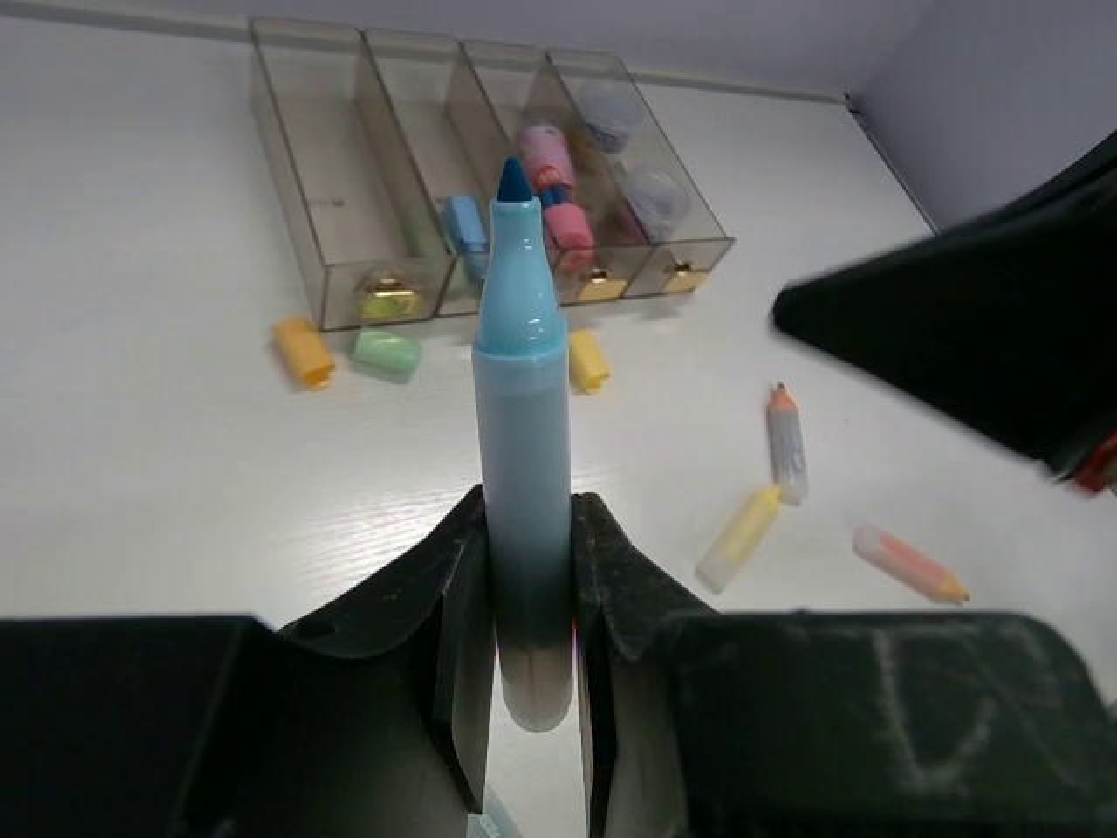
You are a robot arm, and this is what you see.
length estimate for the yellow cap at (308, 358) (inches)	2
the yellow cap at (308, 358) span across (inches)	1
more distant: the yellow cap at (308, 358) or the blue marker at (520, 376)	yellow cap
